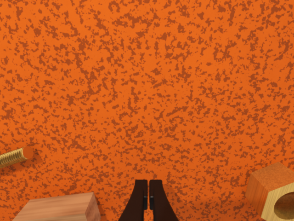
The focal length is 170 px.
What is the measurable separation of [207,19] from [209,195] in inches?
5.20

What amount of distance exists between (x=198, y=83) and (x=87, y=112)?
0.264 feet

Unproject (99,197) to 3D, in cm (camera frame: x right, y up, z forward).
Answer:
(-4.0, -7.3, 13.9)

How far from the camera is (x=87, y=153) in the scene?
0.127 m

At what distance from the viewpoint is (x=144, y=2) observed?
9.8cm

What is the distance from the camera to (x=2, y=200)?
0.457 feet

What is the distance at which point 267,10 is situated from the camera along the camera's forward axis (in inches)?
3.92

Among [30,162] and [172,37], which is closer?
[172,37]

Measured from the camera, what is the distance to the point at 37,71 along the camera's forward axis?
110 mm

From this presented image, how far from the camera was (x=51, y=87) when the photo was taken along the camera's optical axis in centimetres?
11.3

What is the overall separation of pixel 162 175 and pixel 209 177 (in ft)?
0.123

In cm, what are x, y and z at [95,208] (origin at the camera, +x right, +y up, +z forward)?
(-4.2, -8.1, 13.6)

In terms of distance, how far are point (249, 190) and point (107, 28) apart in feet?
0.523

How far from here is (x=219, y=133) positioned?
122 mm

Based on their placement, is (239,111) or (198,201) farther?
(198,201)

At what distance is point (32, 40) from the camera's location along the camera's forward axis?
0.342 feet

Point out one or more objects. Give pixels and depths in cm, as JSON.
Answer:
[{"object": "nut", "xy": [270, 190], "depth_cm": 11.2}, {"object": "block", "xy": [61, 208], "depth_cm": 12.5}]
